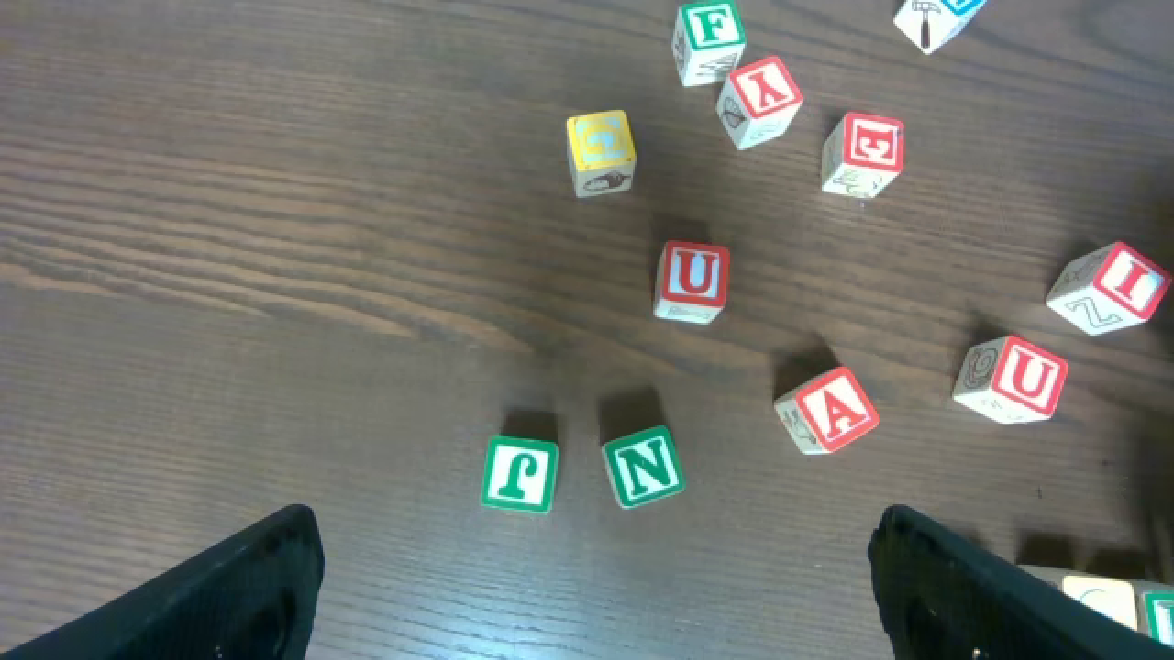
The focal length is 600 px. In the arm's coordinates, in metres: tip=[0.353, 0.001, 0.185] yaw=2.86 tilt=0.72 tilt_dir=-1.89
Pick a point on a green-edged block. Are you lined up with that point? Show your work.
Green-edged block: pixel (642, 461)
Going straight down, the gripper lands at: (570, 509)
Offset right in the picture ≈ 0.029 m
Offset up in the picture ≈ 0.021 m
Picture right, in the arm's axes = (cos(yaw), sin(yaw)) = (cos(2.86), sin(2.86)) = (-0.961, 0.278)
Picture up, in the arm's axes = (-sin(yaw), cos(yaw)) = (-0.278, -0.961)
Move = offset right × picture right + offset up × picture up = 0.029 × (-0.961, 0.278) + 0.021 × (-0.278, -0.961) = (-0.034, -0.012) m
New position = tip + move = (0.353, 0.001) + (-0.034, -0.012) = (0.319, -0.011) m
Length of the move = √((-0.034)² + (-0.012)²) = 0.036 m
Lined up (within 0.02 m)? 0.036 ≥ 0.02, so no
